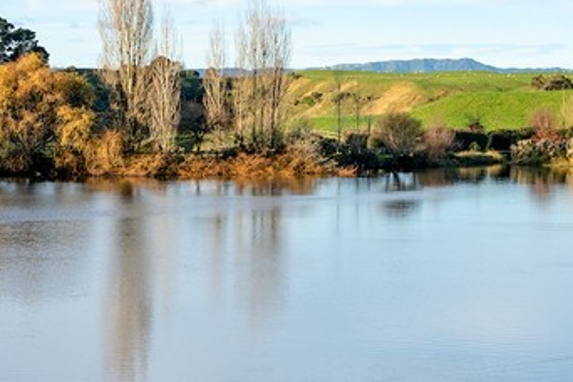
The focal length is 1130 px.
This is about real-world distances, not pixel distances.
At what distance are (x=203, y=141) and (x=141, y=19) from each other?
38.1 feet

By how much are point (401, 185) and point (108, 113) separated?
20.2 m

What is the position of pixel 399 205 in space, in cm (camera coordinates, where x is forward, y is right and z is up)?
(5309, 533, -67)

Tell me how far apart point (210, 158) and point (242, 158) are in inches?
106

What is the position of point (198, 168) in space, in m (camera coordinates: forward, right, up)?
(71.56, -5.53, 1.42)

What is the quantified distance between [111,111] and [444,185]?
21971mm

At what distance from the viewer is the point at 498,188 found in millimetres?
64336

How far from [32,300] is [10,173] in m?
44.9

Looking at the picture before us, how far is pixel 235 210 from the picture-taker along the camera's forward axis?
159 feet

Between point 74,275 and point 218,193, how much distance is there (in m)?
29.9

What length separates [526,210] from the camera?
1965 inches

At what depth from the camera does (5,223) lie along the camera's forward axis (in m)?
41.2

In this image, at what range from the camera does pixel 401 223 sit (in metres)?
44.0

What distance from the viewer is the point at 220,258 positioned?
3281 centimetres

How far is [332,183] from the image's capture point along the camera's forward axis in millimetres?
69549

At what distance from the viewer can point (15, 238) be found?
1438 inches

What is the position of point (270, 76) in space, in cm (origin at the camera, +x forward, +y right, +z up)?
(7837, -108, 791)

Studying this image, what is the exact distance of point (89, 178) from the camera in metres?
67.9
